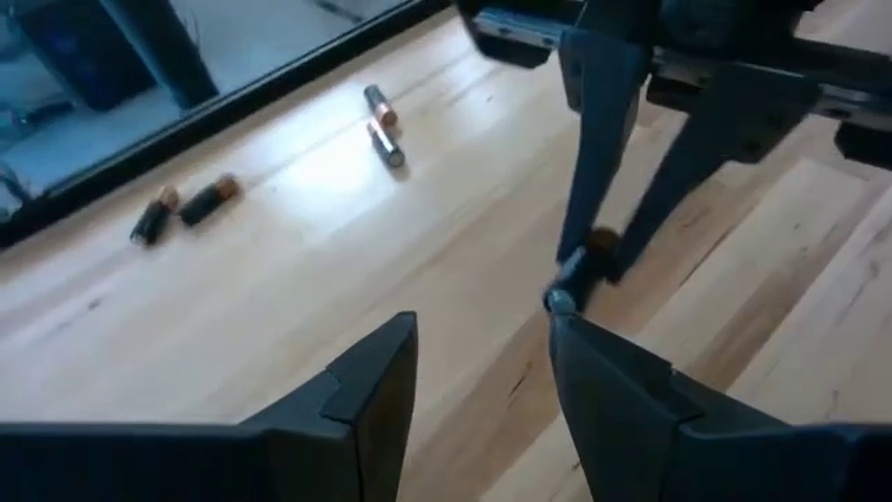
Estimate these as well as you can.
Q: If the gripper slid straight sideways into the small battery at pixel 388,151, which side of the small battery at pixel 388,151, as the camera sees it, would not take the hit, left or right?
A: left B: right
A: A
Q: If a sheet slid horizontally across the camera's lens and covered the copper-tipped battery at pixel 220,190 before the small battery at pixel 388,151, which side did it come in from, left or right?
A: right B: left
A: B
